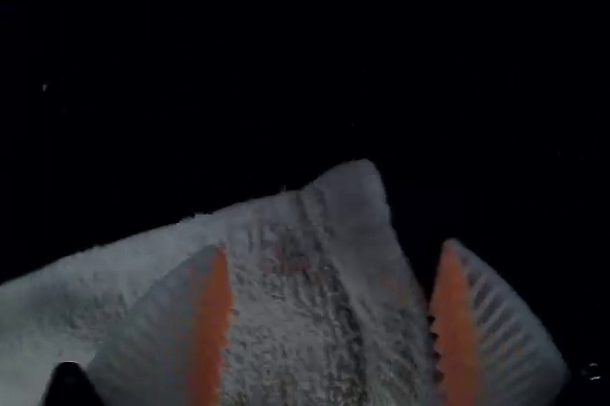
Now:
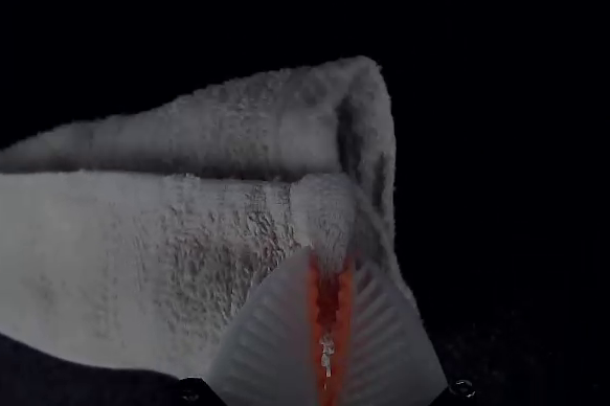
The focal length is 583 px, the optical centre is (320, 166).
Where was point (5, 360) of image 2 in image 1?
out of view
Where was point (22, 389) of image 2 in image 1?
out of view
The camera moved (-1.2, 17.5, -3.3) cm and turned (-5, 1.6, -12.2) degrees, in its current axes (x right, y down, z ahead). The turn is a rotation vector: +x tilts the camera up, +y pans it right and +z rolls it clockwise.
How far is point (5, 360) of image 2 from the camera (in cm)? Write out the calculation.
In image 1: out of view, so can't triangulate
Depth by eye ~ 27.2 cm
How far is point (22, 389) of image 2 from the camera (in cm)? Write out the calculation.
In image 1: out of view, so can't triangulate
Depth by eye ~ 26.6 cm
